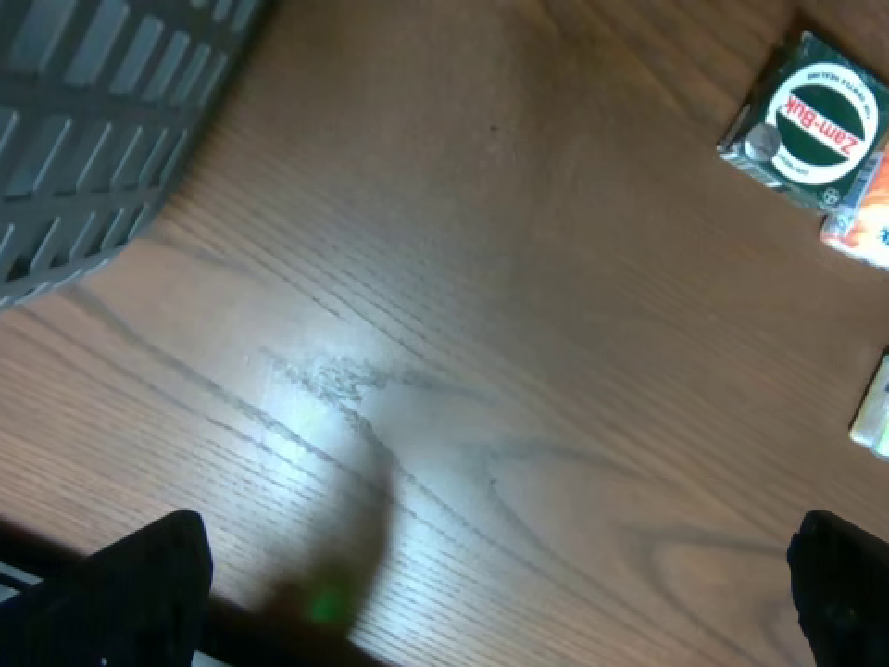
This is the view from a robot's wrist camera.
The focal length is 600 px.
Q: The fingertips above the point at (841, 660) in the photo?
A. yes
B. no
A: A.
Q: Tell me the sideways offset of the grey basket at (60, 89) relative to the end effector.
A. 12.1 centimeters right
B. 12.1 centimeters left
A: B.
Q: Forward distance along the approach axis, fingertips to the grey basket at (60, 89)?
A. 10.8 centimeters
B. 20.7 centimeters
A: A.
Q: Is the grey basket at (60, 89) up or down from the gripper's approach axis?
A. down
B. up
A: B.
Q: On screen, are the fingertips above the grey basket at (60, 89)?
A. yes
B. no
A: B.
